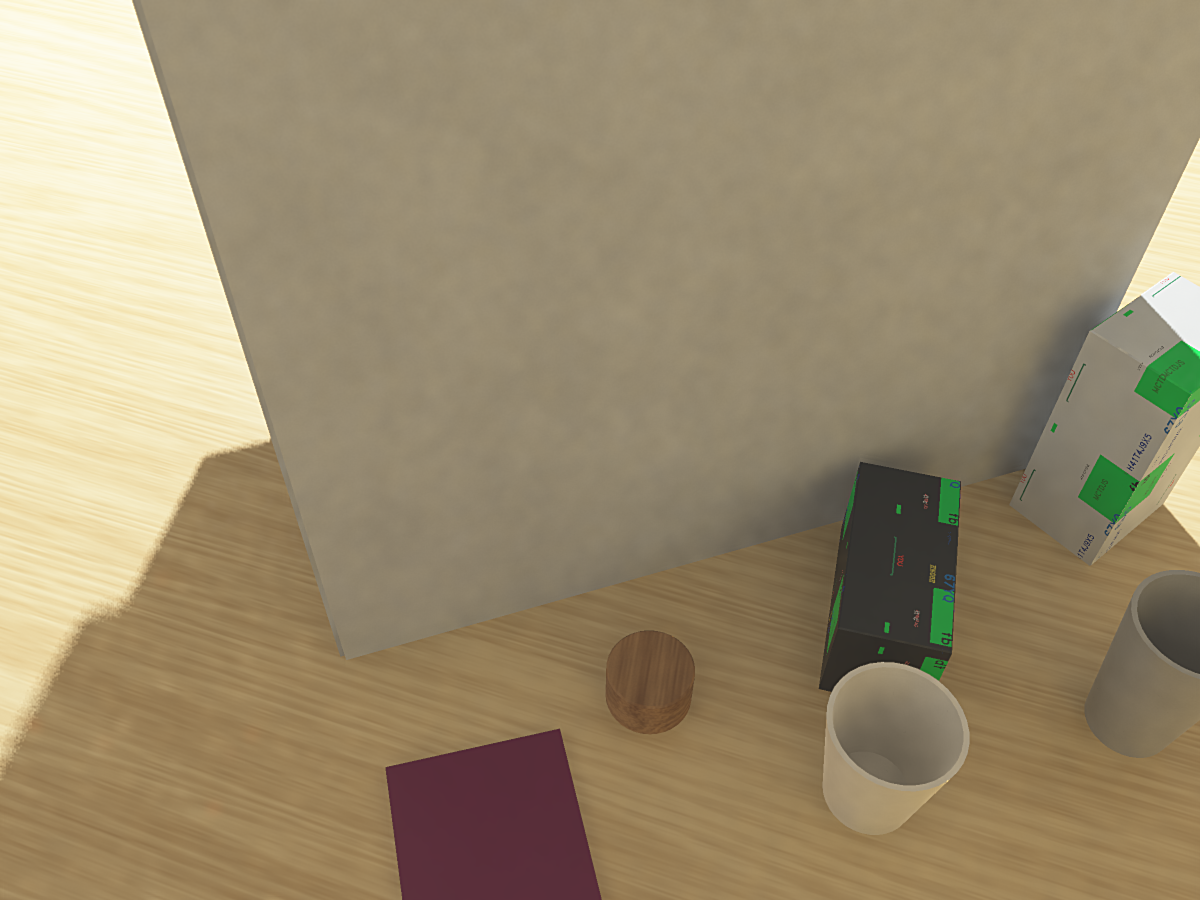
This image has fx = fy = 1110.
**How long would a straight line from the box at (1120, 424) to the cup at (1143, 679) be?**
15.5 cm or so.

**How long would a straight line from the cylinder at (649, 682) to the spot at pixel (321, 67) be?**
37.9 cm or so.

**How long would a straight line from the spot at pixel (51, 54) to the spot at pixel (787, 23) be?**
97.3 cm or so.

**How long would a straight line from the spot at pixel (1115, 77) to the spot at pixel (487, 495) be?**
38.0 cm or so.

